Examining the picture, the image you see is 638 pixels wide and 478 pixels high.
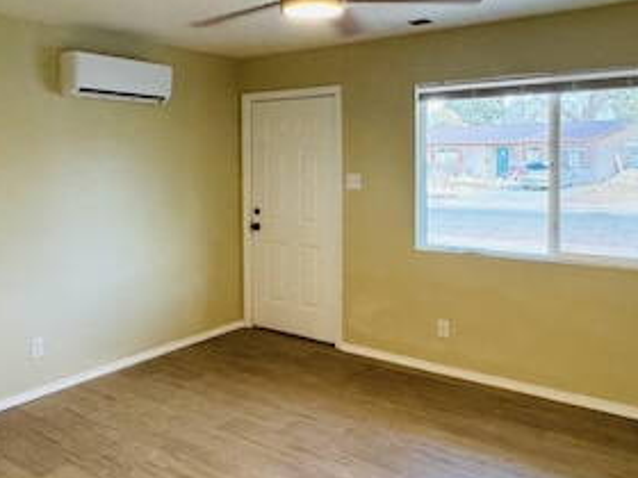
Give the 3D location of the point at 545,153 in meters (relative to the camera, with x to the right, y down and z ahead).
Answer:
(1.41, -0.56, 3.78)

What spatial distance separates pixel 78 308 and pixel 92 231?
0.53 meters

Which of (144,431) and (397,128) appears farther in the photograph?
(397,128)

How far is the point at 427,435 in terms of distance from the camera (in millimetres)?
3402

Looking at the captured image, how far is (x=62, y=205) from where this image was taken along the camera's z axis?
383 centimetres

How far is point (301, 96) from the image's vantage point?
471cm

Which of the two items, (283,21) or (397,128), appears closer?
(283,21)

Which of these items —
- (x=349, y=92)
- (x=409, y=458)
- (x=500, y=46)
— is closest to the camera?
(x=409, y=458)

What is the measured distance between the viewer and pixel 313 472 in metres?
3.01

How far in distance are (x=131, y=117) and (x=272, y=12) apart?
57.9 inches

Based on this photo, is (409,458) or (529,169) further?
(529,169)

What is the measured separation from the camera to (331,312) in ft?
15.8

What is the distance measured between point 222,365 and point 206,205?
4.35 feet

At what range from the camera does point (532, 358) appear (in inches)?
155

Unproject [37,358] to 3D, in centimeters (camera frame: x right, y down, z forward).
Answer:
(-183, 75, 380)

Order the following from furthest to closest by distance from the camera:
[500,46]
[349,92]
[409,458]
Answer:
[349,92] > [500,46] > [409,458]

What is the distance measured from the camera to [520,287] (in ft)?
12.9

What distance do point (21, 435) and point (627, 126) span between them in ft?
12.6

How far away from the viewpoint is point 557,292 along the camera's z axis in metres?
3.79

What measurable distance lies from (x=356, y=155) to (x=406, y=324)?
129 cm

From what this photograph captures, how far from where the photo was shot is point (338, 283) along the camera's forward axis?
4739mm

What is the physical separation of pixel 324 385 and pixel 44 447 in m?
1.73

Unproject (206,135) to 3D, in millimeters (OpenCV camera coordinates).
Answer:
(-965, -894, 4834)
